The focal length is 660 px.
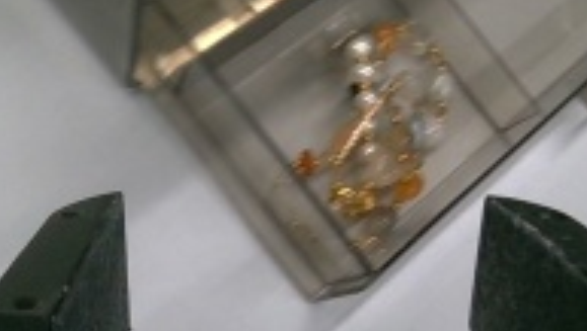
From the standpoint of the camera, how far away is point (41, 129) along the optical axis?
0.165 metres

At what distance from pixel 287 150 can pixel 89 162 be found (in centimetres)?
5.2

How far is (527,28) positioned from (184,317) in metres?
0.137

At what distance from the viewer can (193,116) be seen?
0.574ft

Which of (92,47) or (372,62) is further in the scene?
(372,62)

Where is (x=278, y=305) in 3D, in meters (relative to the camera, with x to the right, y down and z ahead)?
(-0.004, 0.036, 0.167)

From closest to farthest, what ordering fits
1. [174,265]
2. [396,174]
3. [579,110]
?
[174,265] → [396,174] → [579,110]

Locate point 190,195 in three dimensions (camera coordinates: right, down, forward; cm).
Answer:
(-2.7, 0.8, 17.0)

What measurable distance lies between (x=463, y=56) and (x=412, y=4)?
2.2cm

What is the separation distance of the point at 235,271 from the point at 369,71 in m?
0.070

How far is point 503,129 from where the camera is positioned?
200 mm

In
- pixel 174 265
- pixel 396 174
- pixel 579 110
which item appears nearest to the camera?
pixel 174 265

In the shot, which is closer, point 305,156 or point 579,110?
point 305,156

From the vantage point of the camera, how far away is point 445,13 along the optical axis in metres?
0.207

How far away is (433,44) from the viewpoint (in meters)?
0.202

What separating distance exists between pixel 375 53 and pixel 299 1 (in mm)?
26

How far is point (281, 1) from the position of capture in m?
0.192

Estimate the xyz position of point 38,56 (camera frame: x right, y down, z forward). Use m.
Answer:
(-0.067, -0.029, 0.171)

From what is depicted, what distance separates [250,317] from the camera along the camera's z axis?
0.540 feet

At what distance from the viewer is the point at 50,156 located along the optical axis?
163 mm

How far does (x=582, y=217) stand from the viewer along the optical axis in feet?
0.660
